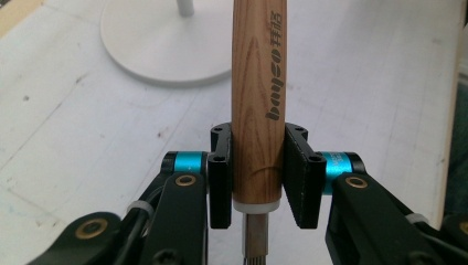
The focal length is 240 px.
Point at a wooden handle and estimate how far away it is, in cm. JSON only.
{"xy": [258, 38], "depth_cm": 8.1}
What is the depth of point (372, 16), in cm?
30.9
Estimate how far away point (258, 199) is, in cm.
8.0
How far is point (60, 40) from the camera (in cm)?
28.8
